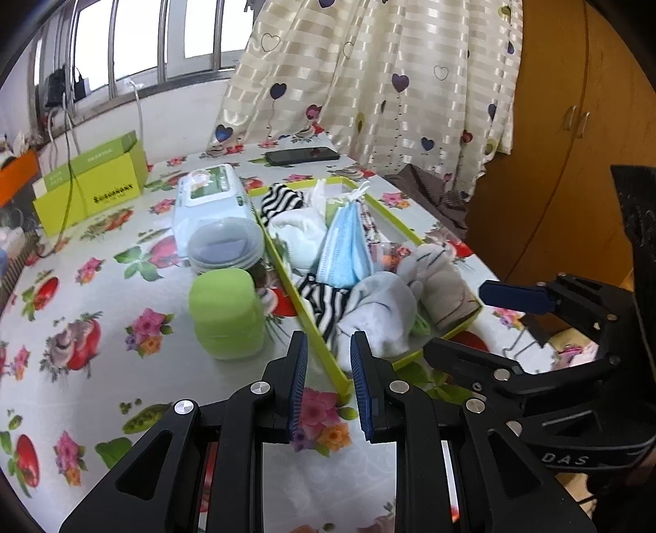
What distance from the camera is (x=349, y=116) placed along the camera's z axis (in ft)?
2.03

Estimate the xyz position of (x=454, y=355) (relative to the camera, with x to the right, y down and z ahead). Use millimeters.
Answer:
(64, 40, 110)

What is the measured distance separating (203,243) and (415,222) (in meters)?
0.29

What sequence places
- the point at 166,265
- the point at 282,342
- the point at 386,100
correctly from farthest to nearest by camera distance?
the point at 386,100 > the point at 166,265 > the point at 282,342

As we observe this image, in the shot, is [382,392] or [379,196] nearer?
[382,392]

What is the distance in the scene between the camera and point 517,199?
71.8 centimetres

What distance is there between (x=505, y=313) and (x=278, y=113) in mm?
627

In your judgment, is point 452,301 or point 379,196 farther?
point 379,196

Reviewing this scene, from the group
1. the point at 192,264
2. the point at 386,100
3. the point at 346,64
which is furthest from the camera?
the point at 386,100

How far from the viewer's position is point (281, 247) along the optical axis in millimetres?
238

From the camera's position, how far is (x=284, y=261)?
0.771 ft

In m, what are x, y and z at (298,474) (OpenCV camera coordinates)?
(-0.019, 0.135, 0.131)

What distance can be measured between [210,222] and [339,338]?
0.18m

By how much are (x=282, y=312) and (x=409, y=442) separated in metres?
0.19

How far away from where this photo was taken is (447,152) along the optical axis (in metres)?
0.73

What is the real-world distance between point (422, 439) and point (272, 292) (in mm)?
208

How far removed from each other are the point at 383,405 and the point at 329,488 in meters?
0.11

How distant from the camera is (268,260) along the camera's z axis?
272 millimetres

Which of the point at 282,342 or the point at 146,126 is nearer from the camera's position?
the point at 282,342

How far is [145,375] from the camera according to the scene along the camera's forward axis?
163 mm

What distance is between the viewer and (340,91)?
1.778 ft

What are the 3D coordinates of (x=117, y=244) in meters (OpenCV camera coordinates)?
(-0.310, -0.045, 0.278)

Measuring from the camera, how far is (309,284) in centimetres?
22.0
